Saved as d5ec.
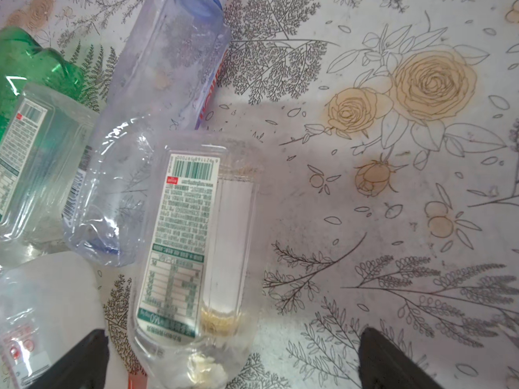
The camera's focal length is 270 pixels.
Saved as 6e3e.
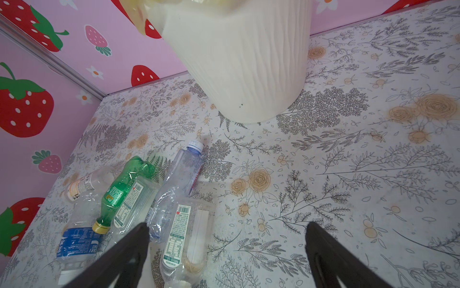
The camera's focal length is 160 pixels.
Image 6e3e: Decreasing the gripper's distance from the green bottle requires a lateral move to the left.
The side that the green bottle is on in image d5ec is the left.
